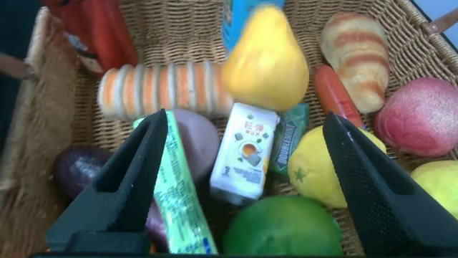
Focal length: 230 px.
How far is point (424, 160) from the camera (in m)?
0.236
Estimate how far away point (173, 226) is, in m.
0.146
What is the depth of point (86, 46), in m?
0.217
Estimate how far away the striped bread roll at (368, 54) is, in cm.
23.4
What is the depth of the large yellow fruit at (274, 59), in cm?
17.6
